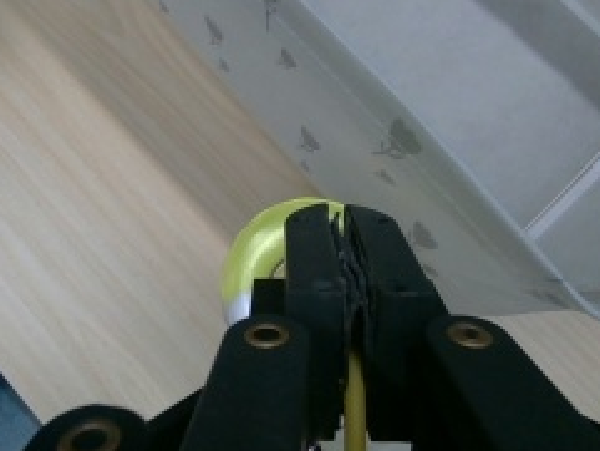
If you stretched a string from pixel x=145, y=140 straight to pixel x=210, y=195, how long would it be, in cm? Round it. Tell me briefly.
approx 7cm
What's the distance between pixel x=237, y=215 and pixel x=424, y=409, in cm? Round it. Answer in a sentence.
My estimate is 35cm.
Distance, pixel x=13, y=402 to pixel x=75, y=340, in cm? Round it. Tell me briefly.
roughly 10cm
